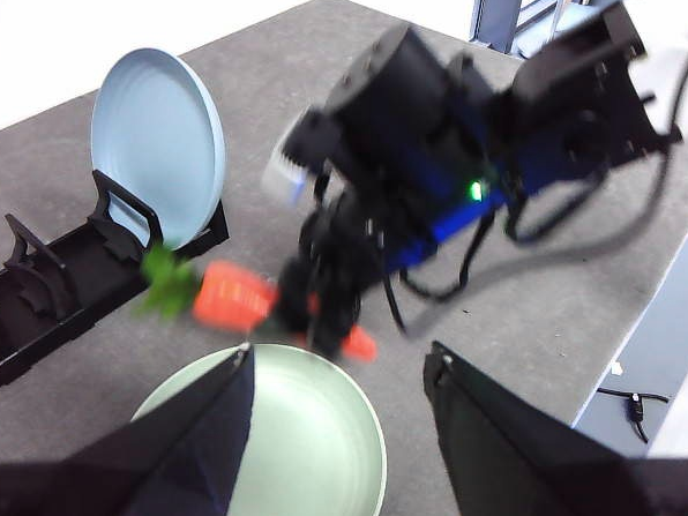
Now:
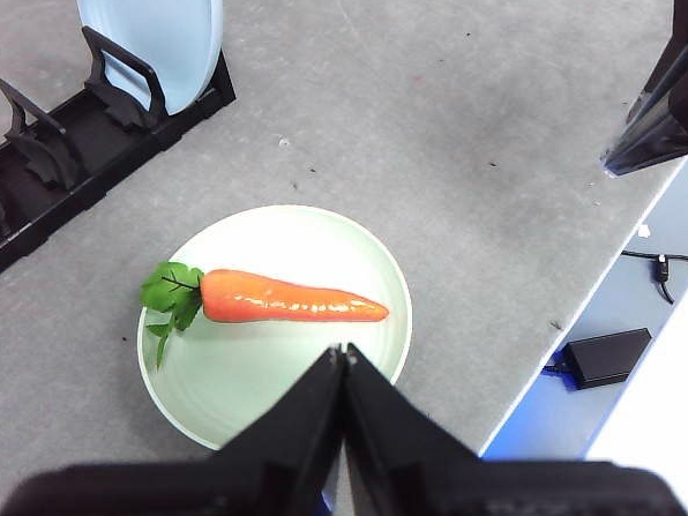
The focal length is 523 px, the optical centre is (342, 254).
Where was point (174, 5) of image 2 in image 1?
[181, 158]
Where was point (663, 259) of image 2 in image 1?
[636, 398]
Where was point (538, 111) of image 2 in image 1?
[506, 263]
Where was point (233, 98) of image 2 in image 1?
[226, 237]
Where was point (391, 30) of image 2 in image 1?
hidden
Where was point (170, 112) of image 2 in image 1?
[167, 249]
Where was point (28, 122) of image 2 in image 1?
[28, 253]
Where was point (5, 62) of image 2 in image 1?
[13, 192]
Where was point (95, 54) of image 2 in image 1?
[101, 194]
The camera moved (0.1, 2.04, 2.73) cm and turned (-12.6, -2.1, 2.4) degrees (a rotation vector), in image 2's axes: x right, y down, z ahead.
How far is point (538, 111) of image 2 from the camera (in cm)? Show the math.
Same point in image 1: (506, 263)
Lens distortion: small
With the camera's turn undone = (506, 263) rotated by (12.6, 2.1, -2.4) degrees = (529, 138)
Parallax in y = 138 - 111 = 27 px
Pixels from centre = 138 - 254 = -116 px
Depth = (focal length * move down - pixels from centre * move ahead) / parallax = (523 * 2.04 - (-116) * 2.73) / 27 = (1066.92 - (-316.68)) / 27 = 1383.6 / 27 = 51.2 cm
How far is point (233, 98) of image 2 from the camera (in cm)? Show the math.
Same point in image 1: (226, 237)
Lens distortion: small
With the camera's turn undone = (226, 237) rotated by (12.6, 2.1, -2.4) degrees = (240, 124)
Parallax in y = 124 - 98 = 26 px
Pixels from centre = 124 - 254 = -130 px
Depth = (focal length * move down - pixels from centre * move ahead) / parallax = (523 * 2.04 - (-130) * 2.73) / 26 = (1066.92 - (-354.9)) / 26 = 1421.82 / 26 = 54.7 cm
